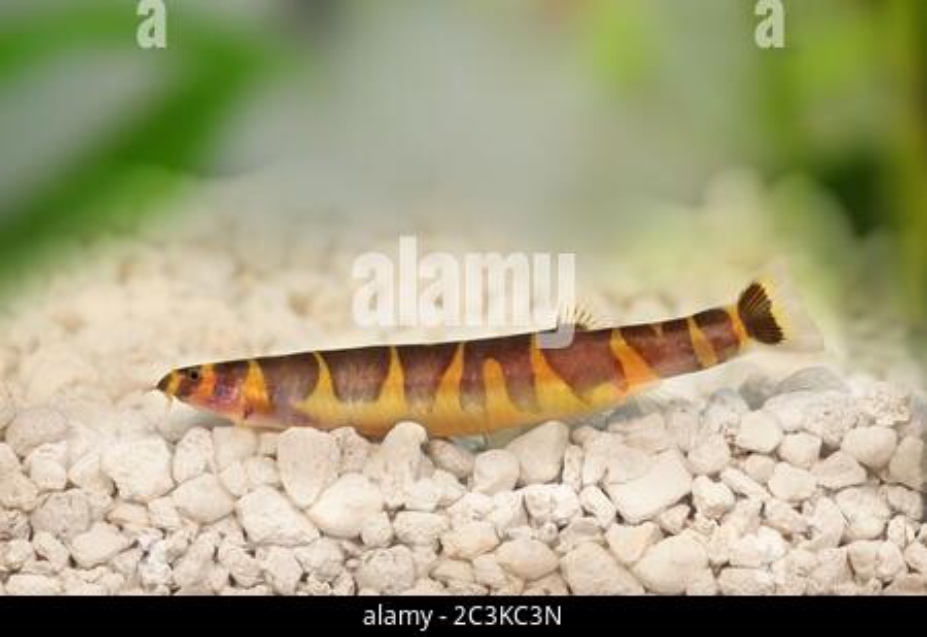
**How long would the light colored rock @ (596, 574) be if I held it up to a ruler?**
About 1.0 cm, I think.

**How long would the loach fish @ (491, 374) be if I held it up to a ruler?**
About 7.8 cm, I think.

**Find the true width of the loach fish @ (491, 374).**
About 1.0 cm across.

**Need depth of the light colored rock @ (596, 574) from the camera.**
Its depth is about 27.4 cm.

